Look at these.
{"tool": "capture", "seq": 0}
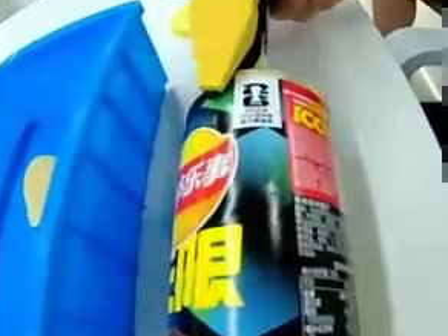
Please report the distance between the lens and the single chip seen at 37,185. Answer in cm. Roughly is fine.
Around 21 cm
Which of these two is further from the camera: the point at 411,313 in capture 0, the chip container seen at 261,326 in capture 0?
The point at 411,313 in capture 0
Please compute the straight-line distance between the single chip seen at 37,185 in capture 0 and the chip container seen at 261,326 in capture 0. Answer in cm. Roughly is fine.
Around 20 cm
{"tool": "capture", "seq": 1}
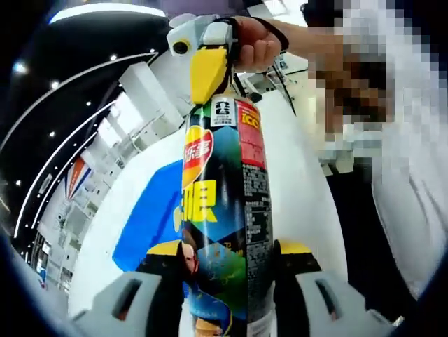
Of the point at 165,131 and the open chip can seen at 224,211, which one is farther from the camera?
The point at 165,131
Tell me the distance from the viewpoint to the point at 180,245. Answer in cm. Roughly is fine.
Around 9 cm
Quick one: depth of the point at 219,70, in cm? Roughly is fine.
Around 9 cm
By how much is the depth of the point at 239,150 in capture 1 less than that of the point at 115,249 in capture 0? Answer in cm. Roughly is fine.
5 cm
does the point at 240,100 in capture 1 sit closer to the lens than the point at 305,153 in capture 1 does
Yes
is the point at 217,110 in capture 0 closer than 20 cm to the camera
Yes
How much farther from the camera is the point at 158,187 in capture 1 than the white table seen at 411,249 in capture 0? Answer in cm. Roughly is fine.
17 cm
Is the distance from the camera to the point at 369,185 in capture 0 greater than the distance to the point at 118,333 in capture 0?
Yes
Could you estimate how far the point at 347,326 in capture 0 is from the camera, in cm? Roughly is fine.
Around 8 cm
